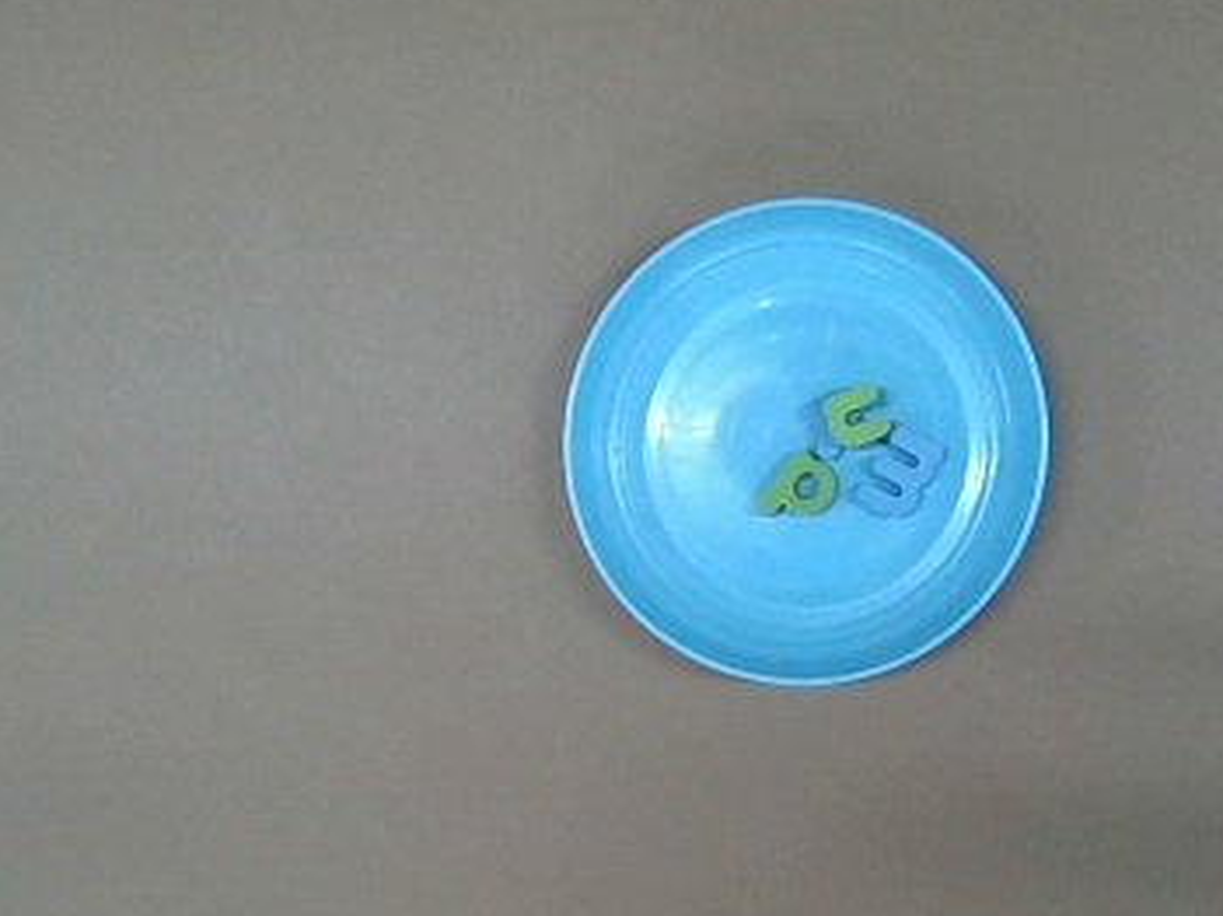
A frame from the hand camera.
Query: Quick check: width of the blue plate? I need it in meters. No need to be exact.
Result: 0.20 m
